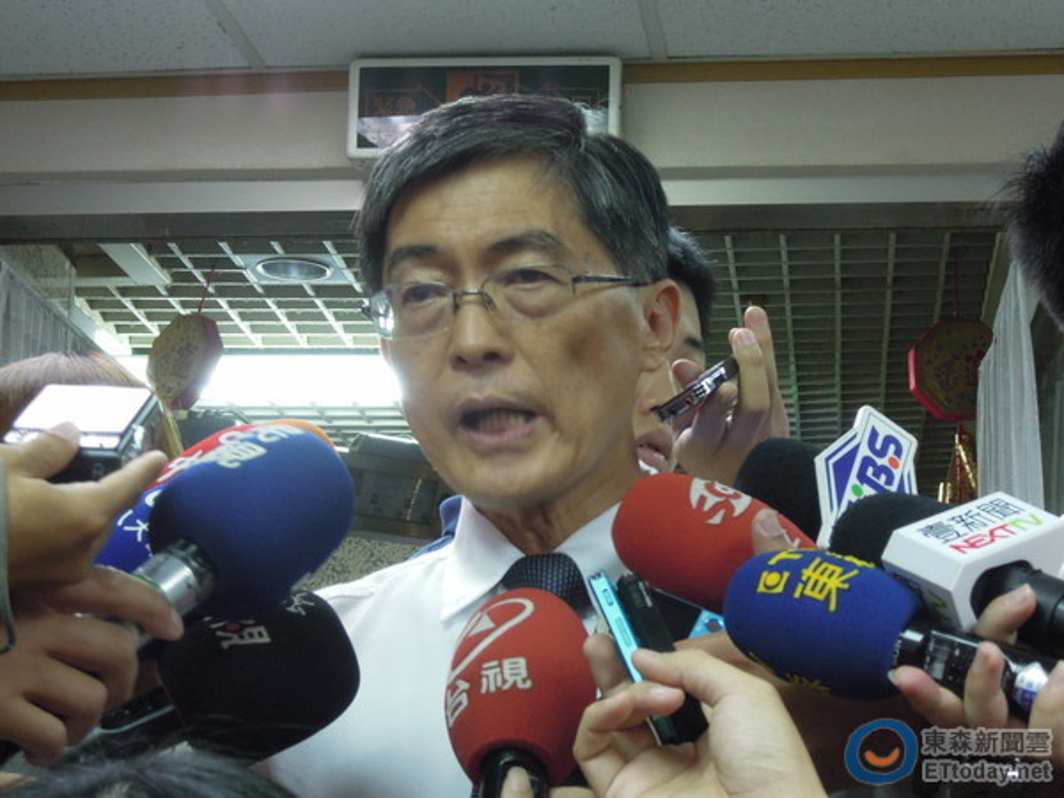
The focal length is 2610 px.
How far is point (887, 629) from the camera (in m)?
1.314
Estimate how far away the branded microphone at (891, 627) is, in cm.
135.1
